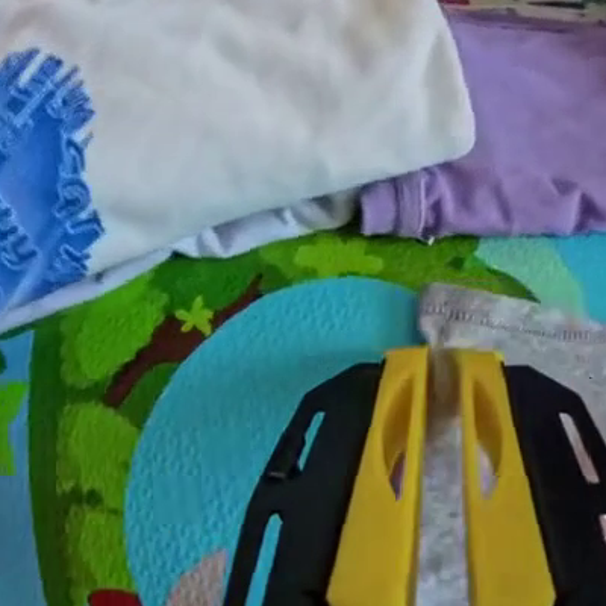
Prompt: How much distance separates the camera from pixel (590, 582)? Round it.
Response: The camera is 0.05 m from pixel (590, 582).

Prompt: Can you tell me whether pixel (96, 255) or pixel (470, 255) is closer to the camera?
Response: Pixel (96, 255) is closer to the camera.

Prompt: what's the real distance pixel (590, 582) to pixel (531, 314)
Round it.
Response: Around 0.23 m, point to point.

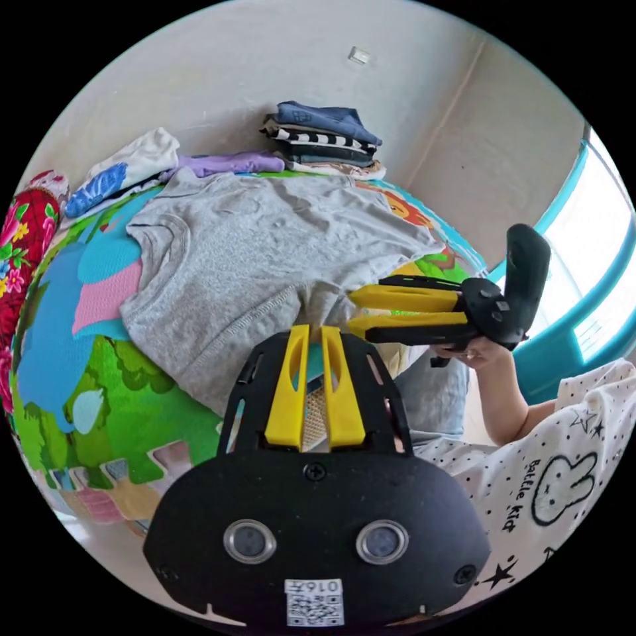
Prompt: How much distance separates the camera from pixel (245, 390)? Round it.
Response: The camera is 0.08 m from pixel (245, 390).

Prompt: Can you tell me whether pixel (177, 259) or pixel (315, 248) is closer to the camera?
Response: Pixel (177, 259) is closer to the camera.

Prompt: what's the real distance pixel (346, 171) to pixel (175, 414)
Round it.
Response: Around 1.12 m, point to point.

